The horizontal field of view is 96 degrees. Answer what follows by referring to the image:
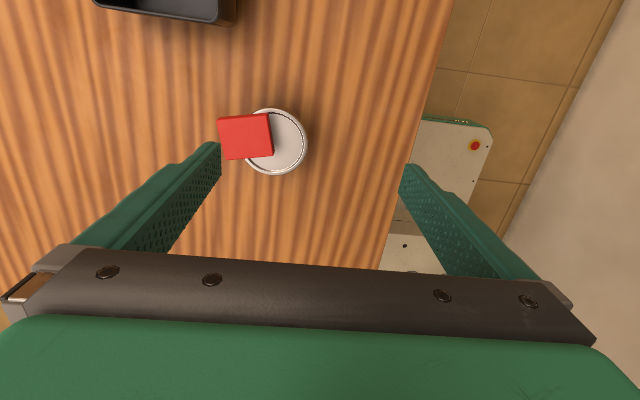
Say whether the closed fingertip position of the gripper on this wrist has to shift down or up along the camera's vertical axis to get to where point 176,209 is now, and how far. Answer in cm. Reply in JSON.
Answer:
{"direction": "down", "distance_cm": 2.7}

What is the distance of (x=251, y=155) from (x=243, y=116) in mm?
46

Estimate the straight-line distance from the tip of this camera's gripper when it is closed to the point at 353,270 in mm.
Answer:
134

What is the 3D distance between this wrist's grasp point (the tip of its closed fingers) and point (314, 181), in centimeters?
24.9

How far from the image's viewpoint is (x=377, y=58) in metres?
0.377

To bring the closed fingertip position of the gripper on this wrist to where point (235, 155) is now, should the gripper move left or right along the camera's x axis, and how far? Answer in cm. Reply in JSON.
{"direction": "left", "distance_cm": 9.9}

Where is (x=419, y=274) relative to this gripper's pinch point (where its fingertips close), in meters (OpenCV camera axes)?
(0.033, 0.043, -0.125)

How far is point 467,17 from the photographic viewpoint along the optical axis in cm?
109.1

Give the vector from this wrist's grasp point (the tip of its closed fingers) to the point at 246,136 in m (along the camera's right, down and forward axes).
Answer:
(-0.083, -0.053, 0.137)

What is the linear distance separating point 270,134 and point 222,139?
0.057 metres

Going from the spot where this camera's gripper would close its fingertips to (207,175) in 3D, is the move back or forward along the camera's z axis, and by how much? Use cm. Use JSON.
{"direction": "back", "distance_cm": 3.5}

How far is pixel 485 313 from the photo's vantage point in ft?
0.236

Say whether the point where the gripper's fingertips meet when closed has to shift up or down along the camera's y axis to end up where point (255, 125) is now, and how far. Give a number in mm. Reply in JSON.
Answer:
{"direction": "up", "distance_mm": 65}

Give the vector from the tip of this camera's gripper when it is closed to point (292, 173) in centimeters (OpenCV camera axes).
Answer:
(-3.8, -1.9, 24.2)

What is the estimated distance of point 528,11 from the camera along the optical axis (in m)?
1.088

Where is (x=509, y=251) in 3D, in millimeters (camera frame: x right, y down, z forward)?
(78, 21, 119)

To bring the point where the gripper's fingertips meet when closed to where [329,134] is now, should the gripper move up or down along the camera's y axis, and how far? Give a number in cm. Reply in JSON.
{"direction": "up", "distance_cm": 7.3}

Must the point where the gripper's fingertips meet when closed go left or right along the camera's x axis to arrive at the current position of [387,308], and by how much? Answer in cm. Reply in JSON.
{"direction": "right", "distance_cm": 2.1}

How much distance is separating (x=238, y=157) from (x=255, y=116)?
0.055 m

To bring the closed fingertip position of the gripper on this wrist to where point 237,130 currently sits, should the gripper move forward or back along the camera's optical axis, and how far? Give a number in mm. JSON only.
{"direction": "forward", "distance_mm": 133}
